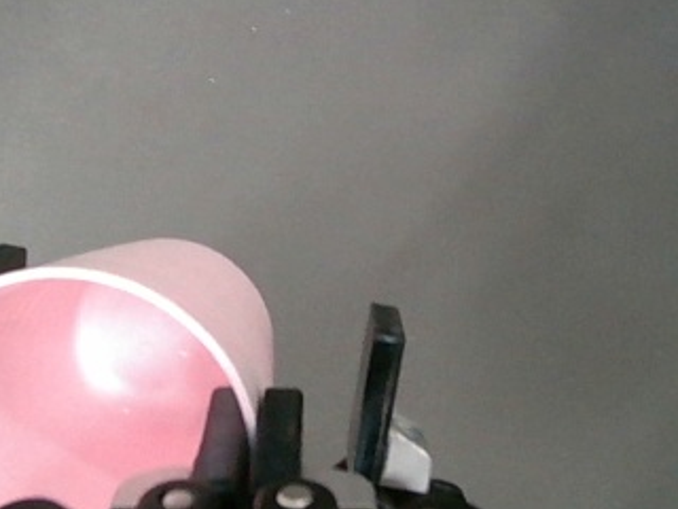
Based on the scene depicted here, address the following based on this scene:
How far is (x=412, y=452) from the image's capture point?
0.236 meters

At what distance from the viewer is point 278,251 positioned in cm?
55.1

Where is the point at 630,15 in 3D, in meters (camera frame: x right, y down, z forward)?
(0.170, -0.140, 0.476)

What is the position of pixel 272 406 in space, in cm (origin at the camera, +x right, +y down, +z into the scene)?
(-1.3, 2.8, 15.7)

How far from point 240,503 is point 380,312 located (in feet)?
0.326

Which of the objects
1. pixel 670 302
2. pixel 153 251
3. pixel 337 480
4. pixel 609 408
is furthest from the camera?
pixel 609 408

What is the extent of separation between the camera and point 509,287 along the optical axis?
0.562 meters

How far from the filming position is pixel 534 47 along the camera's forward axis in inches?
19.11

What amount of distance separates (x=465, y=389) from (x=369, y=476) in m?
0.383

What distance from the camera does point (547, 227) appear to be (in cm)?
54.1

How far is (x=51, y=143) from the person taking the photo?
517 mm

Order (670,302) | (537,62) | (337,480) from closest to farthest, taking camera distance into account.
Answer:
1. (337,480)
2. (537,62)
3. (670,302)

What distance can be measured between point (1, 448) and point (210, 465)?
0.249 ft

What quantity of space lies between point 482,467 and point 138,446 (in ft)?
1.499

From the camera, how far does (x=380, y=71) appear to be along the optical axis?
49.3 cm

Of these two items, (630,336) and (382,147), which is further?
(630,336)

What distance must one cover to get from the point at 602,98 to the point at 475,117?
77 mm

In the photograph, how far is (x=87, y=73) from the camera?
1.623ft

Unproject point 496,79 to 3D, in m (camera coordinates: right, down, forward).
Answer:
(0.095, -0.106, 0.495)

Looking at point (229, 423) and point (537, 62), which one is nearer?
point (229, 423)

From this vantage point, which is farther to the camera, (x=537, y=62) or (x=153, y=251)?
(x=537, y=62)

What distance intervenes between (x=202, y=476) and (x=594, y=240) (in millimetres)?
454

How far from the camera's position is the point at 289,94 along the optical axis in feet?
1.641
